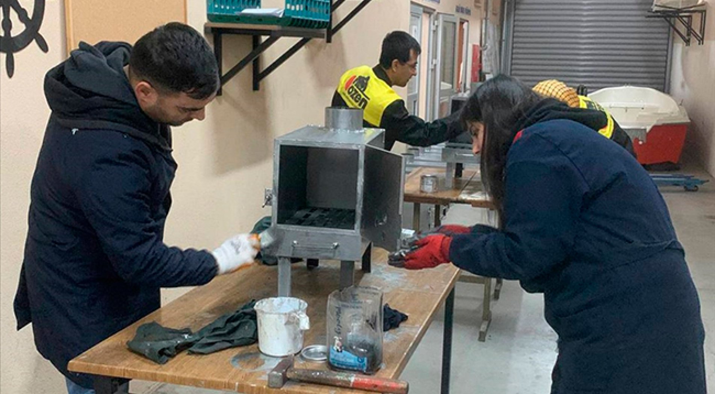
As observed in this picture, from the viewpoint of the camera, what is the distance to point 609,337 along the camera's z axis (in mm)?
1439

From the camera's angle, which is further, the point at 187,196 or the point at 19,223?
the point at 187,196

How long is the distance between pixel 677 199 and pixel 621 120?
3.63 ft

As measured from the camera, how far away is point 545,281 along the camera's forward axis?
1503 millimetres

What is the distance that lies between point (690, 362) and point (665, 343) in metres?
0.09

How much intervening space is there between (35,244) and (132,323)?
277 millimetres

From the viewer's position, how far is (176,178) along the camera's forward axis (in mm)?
2562

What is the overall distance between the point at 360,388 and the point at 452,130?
2140 mm

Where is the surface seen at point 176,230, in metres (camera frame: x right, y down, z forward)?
(-0.65, 0.12, 2.61)

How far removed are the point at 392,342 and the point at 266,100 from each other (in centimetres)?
194

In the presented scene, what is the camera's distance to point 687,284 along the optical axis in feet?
4.84

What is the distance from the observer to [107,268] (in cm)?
153

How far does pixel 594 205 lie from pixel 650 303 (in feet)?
0.75

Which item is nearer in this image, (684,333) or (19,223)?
(684,333)

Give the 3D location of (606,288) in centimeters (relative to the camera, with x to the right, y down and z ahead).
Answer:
(49, 18, 142)

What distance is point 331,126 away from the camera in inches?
73.1

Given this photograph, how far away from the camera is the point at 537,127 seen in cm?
144

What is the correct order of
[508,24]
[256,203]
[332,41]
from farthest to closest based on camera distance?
[508,24]
[332,41]
[256,203]

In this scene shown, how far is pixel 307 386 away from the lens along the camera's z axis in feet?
4.47

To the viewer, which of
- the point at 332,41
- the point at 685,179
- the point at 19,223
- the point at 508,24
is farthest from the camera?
the point at 508,24

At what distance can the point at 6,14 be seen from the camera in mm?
1808

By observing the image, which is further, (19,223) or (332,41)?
(332,41)

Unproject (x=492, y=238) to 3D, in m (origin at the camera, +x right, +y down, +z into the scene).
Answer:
(0.28, 0.09, 1.50)
